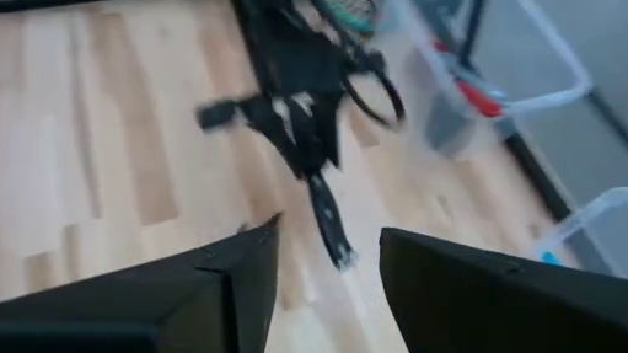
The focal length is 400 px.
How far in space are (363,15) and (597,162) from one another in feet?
1.572

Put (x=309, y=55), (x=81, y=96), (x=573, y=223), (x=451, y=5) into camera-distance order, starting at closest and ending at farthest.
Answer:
(x=309, y=55)
(x=573, y=223)
(x=81, y=96)
(x=451, y=5)

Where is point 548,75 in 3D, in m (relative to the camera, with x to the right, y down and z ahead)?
(0.311, -0.134, 0.545)

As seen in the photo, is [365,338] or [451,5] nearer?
[365,338]

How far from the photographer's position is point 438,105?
1.703ft

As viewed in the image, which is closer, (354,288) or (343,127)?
(354,288)

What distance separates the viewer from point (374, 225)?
530mm

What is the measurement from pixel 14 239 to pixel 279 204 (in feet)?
1.043

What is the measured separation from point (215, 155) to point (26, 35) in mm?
360

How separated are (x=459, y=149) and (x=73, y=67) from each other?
0.578 m

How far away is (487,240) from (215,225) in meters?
0.361

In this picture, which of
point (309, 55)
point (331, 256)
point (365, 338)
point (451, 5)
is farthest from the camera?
point (451, 5)

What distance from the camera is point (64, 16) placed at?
60.6cm

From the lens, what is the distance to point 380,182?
0.561 m

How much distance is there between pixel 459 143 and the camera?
563 millimetres

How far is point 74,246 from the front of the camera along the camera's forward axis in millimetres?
453

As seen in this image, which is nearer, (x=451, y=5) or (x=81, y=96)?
(x=81, y=96)

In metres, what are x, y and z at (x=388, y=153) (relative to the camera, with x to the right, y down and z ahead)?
(0.108, -0.034, 0.586)

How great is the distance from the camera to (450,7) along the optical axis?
684mm

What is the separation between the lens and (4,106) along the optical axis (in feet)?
1.703

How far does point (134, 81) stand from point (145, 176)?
0.526ft

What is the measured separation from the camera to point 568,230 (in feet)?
1.337

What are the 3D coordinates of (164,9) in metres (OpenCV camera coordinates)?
(-0.250, -0.278, 0.646)
